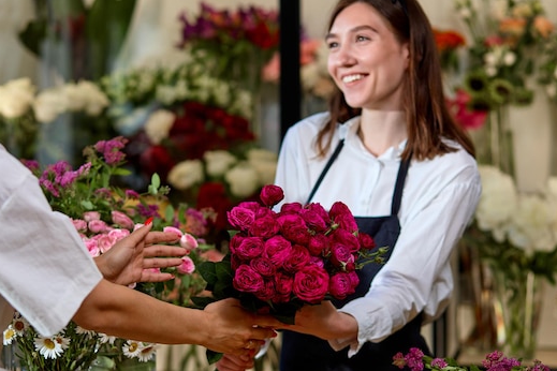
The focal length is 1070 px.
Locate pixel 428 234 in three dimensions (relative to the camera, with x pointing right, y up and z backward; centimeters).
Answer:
(34, -11, -245)

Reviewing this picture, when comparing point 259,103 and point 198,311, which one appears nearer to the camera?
point 198,311

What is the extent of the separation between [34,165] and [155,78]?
2.24 m

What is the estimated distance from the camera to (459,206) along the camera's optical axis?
2.51 m

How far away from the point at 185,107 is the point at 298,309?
2472 millimetres

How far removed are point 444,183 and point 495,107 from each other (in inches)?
79.9

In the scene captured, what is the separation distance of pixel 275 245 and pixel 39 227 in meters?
0.47

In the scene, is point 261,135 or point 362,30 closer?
point 362,30

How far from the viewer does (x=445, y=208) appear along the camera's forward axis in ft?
8.10

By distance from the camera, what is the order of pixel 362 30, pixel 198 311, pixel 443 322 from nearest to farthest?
pixel 198 311 < pixel 362 30 < pixel 443 322

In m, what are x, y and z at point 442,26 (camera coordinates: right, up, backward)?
(0.67, 0.65, -4.36)

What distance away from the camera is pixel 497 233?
4.15 meters

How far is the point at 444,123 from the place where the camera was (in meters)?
2.67

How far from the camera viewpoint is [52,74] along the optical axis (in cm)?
439

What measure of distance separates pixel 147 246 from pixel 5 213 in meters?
0.54

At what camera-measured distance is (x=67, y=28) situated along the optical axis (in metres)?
4.38

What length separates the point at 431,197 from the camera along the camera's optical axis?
2494 millimetres

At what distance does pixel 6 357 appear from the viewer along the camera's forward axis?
6.67 feet

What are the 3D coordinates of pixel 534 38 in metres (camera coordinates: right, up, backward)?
(1.05, 0.60, -4.39)

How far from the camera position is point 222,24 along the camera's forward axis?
4.28 metres

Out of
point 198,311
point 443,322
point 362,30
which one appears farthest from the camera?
point 443,322

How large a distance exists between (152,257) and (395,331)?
0.74 meters

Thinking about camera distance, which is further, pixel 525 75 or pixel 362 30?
pixel 525 75
